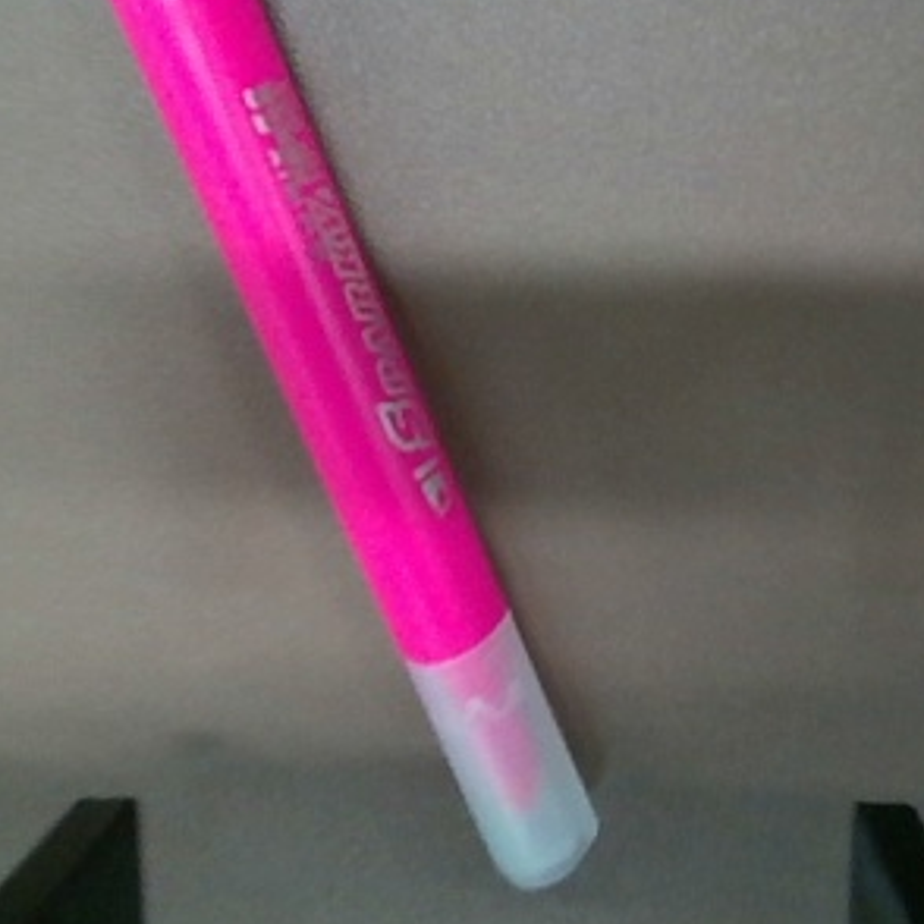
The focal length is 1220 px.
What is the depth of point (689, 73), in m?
0.141
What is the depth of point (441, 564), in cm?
15.5
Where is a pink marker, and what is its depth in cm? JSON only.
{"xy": [193, 14], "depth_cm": 13.6}
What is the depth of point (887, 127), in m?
0.143
